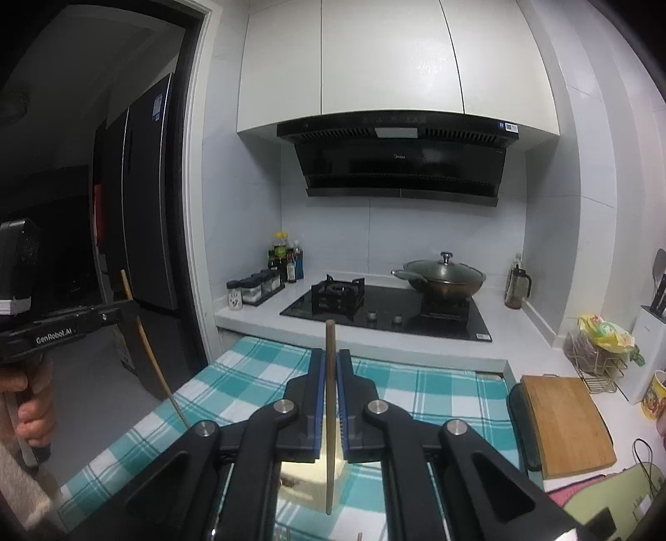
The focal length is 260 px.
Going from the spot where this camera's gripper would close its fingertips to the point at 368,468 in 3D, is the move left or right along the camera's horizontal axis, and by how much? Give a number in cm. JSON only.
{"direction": "right", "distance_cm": 7.3}

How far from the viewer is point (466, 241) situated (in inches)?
41.81

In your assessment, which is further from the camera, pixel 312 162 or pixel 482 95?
pixel 312 162

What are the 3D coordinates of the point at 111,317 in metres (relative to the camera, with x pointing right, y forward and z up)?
(-0.184, 0.158, -0.025)

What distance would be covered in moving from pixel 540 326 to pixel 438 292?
17.96 inches

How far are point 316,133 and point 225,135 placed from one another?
0.366m

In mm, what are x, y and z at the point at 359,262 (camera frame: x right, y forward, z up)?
(155, 1281, 127)

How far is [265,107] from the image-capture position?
0.805 metres

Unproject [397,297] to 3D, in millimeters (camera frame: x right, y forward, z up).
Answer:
(297, 1078, -40)

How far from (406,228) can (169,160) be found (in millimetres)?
1049

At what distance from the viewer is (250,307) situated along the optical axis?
0.990 metres

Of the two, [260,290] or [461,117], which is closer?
[461,117]

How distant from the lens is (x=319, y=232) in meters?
1.301

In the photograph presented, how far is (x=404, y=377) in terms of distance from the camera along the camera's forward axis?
652 millimetres

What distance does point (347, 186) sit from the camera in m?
1.080

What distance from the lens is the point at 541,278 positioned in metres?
0.753

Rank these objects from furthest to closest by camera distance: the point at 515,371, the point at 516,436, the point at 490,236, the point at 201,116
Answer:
the point at 490,236 > the point at 201,116 > the point at 515,371 > the point at 516,436

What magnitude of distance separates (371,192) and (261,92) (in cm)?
66.1

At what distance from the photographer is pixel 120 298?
3.879 feet

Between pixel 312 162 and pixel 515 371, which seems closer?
pixel 515 371

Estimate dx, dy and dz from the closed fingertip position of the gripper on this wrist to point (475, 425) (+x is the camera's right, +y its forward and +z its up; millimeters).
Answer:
(337, 325, -280)

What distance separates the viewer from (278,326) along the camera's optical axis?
0.837 m

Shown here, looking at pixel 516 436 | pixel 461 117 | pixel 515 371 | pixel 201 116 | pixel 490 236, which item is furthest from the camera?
pixel 490 236

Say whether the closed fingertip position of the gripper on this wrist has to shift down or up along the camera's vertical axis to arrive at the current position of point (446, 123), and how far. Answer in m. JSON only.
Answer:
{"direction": "up", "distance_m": 0.573}

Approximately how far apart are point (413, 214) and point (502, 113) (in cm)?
64.2

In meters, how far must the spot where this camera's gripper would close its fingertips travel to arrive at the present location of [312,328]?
0.707

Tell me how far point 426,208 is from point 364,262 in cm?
40.9
